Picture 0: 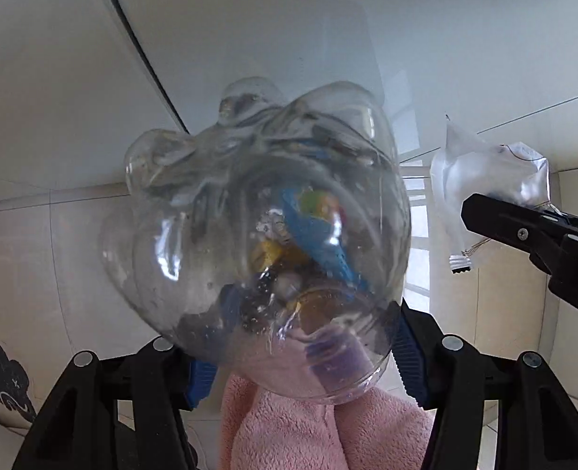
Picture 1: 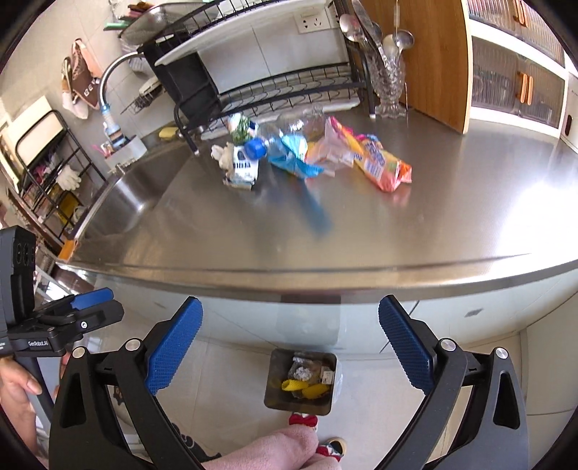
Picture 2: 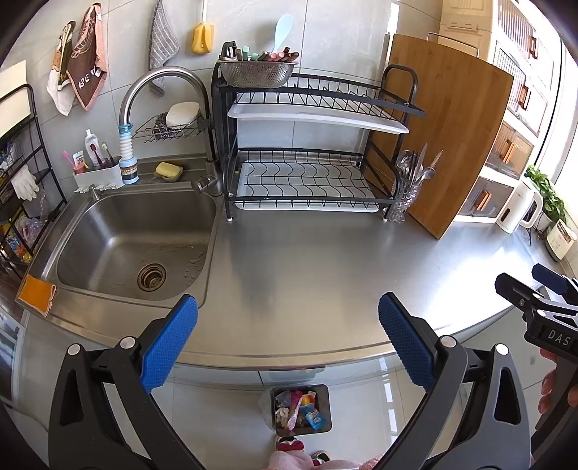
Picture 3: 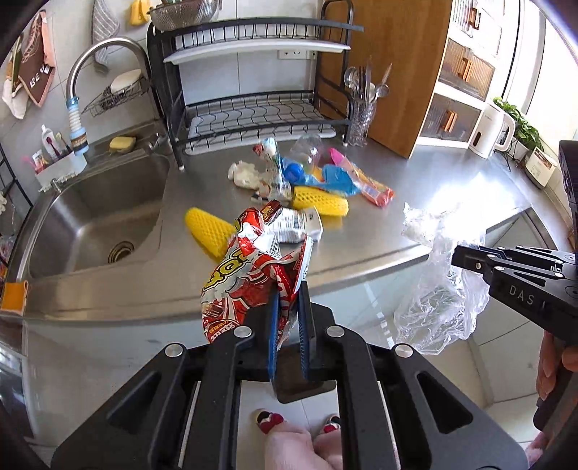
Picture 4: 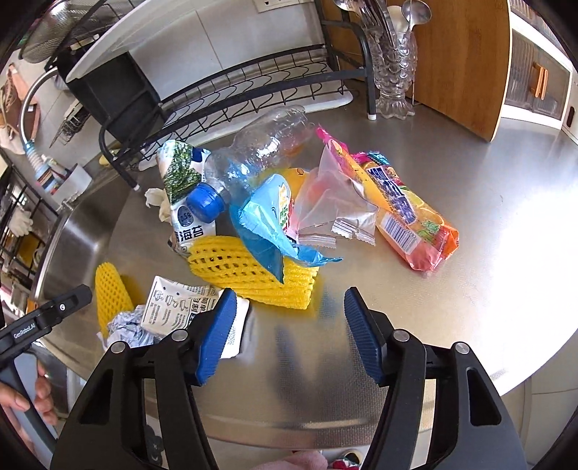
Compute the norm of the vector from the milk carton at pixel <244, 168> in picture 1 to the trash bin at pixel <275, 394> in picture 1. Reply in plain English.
About 64.2 centimetres.
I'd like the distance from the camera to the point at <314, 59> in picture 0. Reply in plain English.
It's about 15.5 centimetres away.
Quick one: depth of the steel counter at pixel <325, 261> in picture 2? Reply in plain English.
45.4 centimetres from the camera.
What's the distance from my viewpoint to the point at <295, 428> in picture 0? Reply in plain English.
Maybe 36.4 centimetres.
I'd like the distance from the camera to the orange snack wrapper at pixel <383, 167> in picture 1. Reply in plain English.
23.4 centimetres.
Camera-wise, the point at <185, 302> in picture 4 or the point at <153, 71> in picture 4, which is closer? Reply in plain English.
The point at <185, 302> in picture 4 is the nearer one.
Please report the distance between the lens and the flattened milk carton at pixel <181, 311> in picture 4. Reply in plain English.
The flattened milk carton at pixel <181, 311> in picture 4 sits about 15.4 centimetres away.
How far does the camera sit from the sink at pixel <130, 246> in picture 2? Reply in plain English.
68.8 centimetres.
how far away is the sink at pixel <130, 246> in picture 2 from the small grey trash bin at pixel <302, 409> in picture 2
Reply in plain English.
~89.4 centimetres
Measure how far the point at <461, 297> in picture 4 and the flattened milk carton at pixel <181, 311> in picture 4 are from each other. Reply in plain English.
I get 21.5 centimetres.
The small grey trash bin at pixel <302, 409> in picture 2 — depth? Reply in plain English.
Approximately 64.5 centimetres.
